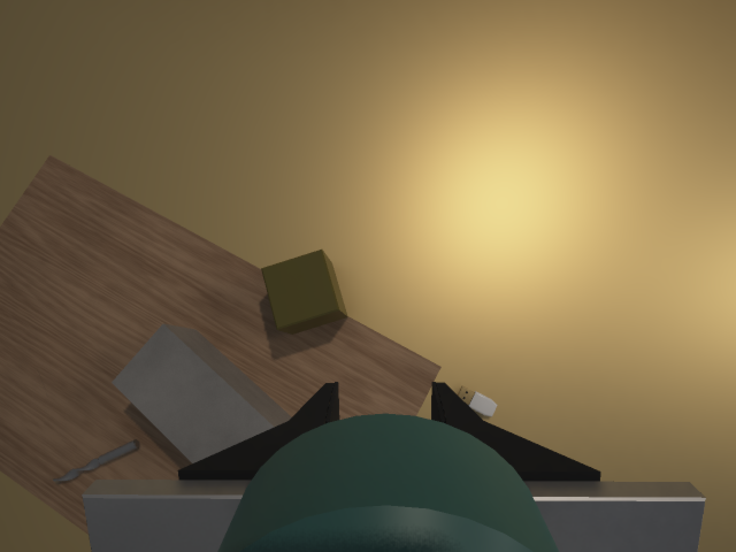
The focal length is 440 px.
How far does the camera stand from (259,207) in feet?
1.467

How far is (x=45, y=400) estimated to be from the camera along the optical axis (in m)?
0.426

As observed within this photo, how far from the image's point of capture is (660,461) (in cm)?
37.0

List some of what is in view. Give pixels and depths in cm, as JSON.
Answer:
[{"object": "block", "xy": [196, 393], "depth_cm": 35.5}, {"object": "cube", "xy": [304, 292], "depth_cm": 36.9}, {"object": "USB stick", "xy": [477, 401], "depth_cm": 38.4}]

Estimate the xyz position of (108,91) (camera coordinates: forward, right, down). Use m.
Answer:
(0.491, -0.286, -0.204)

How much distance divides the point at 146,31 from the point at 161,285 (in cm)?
29.6

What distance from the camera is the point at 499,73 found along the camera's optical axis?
45.4 cm

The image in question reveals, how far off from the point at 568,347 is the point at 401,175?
22.3 centimetres

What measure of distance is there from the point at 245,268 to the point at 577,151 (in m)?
0.342

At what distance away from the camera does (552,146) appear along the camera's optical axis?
433mm

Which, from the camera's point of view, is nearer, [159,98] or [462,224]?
[462,224]

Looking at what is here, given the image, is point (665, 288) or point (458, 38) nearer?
point (665, 288)

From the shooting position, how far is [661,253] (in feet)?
1.324

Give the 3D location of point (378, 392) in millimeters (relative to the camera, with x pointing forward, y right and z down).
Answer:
(400, 10, 105)

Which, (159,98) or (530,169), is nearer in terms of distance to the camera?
(530,169)

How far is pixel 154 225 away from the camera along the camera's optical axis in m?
0.453

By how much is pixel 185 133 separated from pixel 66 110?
14.4 cm

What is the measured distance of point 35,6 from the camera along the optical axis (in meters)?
0.524
